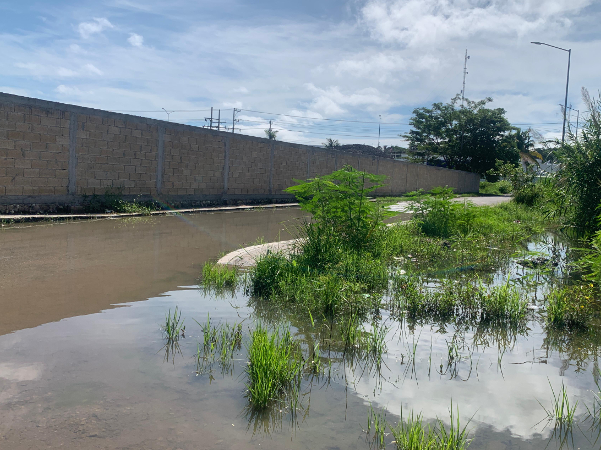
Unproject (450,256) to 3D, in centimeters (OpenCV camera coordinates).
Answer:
(245, 51, 851)

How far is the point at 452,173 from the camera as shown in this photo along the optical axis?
4791 cm

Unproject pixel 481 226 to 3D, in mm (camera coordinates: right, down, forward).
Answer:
(4113, 37, 11812)

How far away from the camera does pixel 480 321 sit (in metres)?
5.06

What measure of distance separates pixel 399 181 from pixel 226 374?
35655mm

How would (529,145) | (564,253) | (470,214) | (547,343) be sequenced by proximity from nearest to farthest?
(547,343) → (564,253) → (470,214) → (529,145)

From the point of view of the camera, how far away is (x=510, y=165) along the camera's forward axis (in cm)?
3497

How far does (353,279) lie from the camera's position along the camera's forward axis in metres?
6.13

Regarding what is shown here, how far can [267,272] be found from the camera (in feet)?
20.0

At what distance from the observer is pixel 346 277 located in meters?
6.18

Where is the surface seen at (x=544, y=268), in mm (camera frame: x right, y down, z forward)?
(3610, 643, 7665)

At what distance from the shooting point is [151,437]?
2782mm

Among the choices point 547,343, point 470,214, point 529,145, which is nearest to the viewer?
point 547,343

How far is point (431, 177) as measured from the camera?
44138 mm

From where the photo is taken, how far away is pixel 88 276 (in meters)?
6.67

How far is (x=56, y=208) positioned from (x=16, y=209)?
107 centimetres

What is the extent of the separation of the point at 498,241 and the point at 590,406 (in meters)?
7.78

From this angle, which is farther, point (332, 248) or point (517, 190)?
point (517, 190)

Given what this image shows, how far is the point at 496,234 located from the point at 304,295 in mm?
7394

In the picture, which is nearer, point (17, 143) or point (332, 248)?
point (332, 248)

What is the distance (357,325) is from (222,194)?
16.4 meters

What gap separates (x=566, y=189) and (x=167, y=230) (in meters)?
8.36

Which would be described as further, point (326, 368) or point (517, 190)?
point (517, 190)
